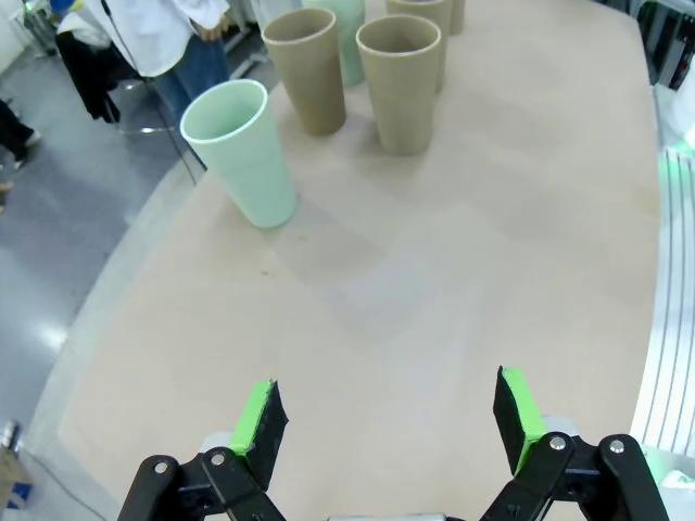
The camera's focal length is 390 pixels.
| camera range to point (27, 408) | 1326 millimeters |
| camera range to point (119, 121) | 2126 millimeters |
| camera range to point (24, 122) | 2561 millimeters |
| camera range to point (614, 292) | 363 millimeters |
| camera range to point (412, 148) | 470 millimeters |
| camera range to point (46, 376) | 1387 millimeters |
